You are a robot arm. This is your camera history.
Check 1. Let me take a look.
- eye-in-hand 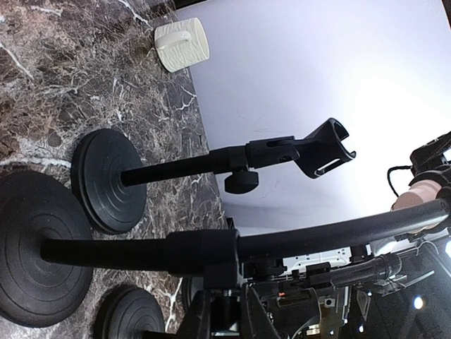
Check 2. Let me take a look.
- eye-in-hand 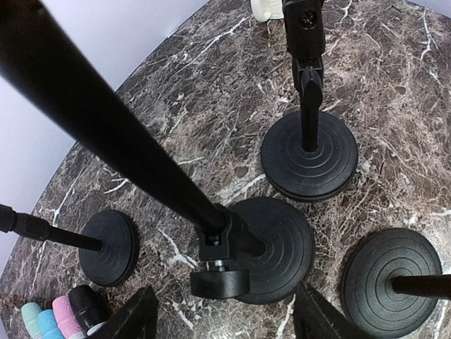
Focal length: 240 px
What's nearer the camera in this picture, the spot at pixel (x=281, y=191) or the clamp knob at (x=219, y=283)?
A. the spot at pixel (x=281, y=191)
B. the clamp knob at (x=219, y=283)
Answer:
B
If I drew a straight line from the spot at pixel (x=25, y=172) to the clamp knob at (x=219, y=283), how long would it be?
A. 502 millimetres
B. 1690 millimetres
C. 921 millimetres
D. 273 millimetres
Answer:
A
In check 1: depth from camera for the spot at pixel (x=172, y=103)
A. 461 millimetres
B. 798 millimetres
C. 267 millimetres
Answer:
A
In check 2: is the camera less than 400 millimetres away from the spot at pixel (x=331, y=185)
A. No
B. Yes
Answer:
B
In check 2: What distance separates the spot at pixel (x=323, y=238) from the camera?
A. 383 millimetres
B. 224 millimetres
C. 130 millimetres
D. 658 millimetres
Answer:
B
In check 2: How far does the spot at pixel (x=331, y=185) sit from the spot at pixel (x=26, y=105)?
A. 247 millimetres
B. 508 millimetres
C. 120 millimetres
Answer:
B
